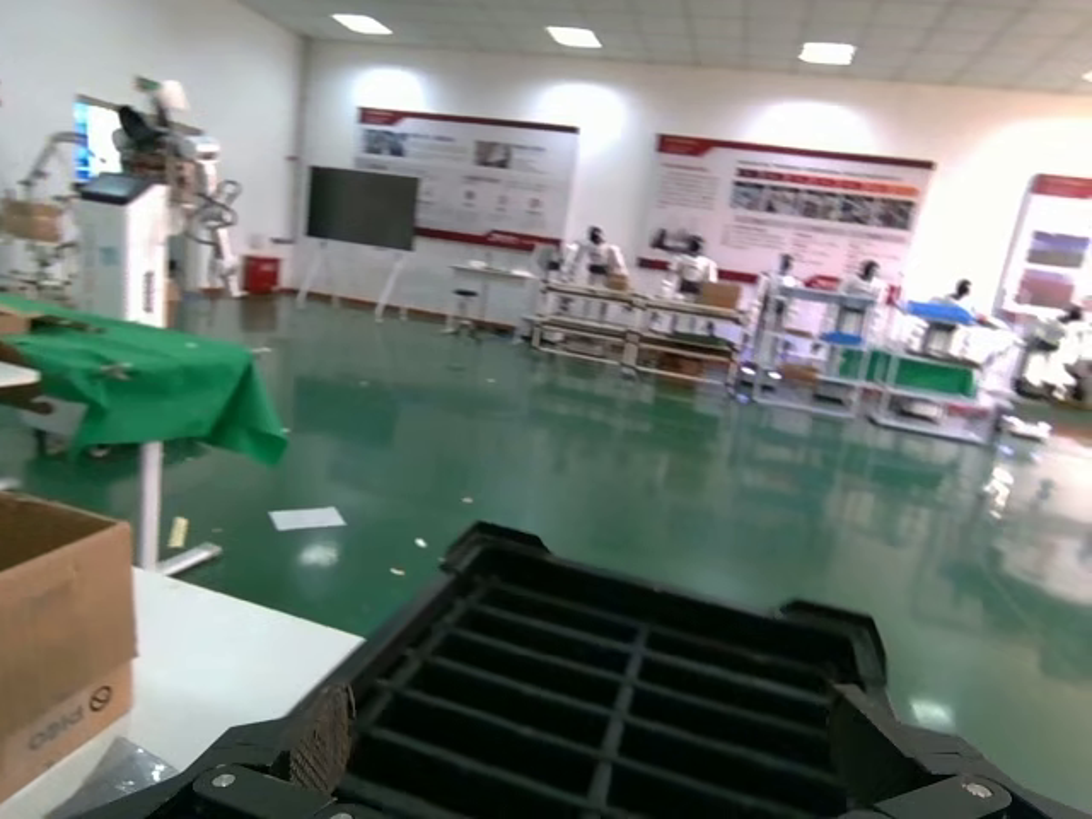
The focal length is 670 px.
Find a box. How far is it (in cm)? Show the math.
Position in the image: (65, 572)
Edges: (68, 509), (68, 755)
Size in the image = 755 - 509 = 246 px
Actual size ≈ 18.0 cm
Depth = focal length × actual size / size in the image = 670 × 18.0 / 246 = 49.0 cm
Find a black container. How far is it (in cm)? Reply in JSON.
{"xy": [543, 686], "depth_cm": 46.4}
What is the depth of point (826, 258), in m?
6.09
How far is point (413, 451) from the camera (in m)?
3.63
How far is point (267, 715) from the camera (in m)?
0.55
